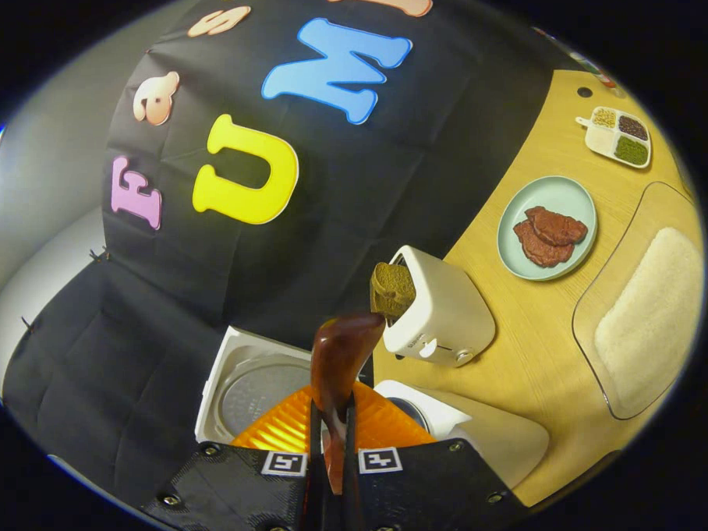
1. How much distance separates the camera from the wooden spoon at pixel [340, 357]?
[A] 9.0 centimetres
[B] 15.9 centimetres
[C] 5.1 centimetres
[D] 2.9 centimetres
[A]
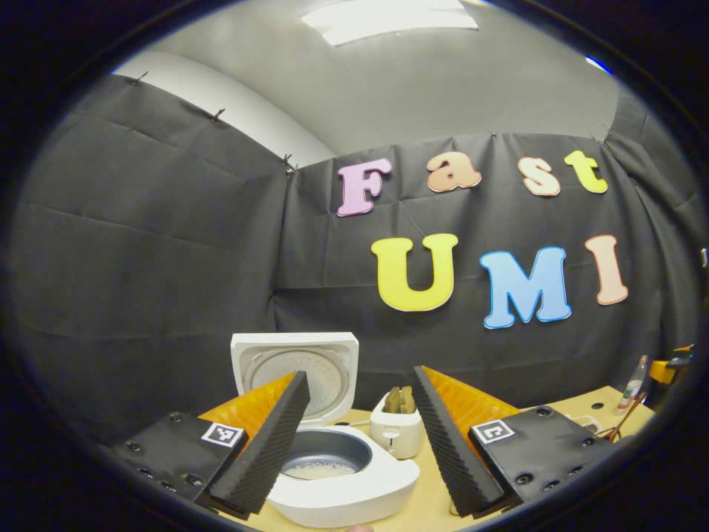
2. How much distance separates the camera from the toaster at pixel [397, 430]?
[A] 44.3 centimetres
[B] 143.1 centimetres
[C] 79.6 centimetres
[A]
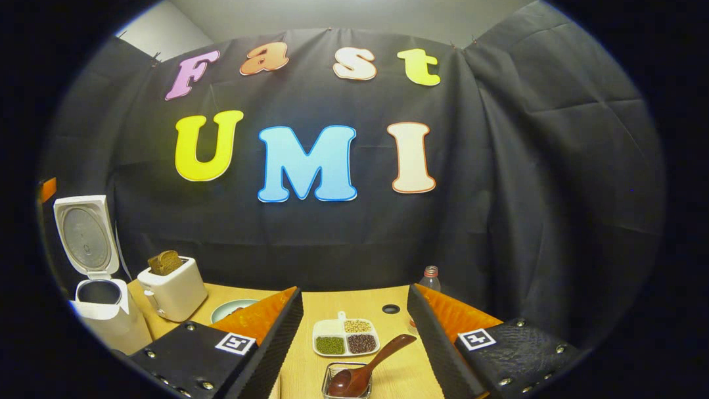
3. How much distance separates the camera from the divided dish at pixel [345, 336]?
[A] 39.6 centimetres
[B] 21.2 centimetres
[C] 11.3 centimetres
[A]
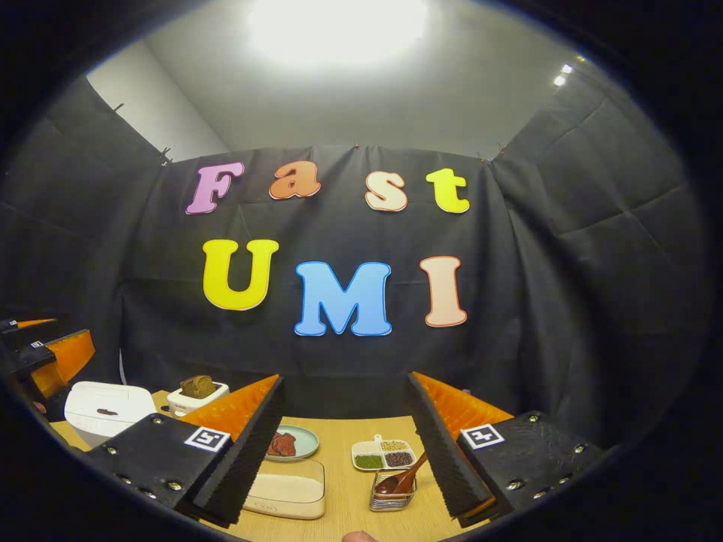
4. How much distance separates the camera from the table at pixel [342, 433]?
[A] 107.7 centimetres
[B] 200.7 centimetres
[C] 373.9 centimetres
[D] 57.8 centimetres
[D]
